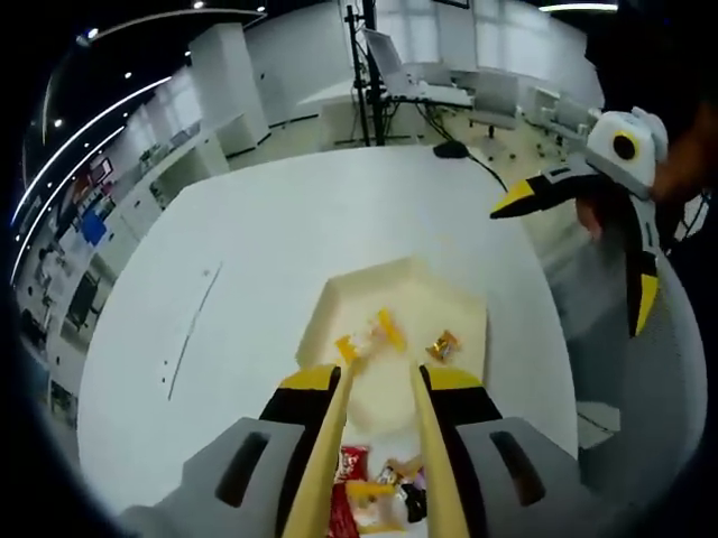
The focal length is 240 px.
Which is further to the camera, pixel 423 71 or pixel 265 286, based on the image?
pixel 423 71

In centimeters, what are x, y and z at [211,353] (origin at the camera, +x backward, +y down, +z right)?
(-27.5, 13.3, -25.0)

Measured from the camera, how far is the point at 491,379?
0.731 feet

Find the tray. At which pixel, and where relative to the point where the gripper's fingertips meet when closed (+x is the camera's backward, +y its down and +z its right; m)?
(337, 297), offset (-0.179, -0.009, -0.050)

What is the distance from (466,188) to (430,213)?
4.80 inches

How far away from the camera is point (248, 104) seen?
9.186ft

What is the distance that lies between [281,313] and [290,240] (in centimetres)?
15.2

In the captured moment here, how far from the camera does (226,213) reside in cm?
52.2

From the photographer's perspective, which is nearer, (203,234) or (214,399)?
(214,399)

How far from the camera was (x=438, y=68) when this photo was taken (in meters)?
2.840

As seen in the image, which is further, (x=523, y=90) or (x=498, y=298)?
(x=523, y=90)

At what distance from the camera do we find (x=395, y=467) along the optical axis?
17.1 cm

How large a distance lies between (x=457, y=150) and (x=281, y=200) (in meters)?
0.461

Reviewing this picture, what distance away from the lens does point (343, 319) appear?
0.292 m

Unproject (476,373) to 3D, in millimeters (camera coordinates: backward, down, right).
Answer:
(-208, 110, 101)

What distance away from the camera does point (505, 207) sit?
0.188m

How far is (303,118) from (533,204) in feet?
15.711

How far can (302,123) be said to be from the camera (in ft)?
12.232
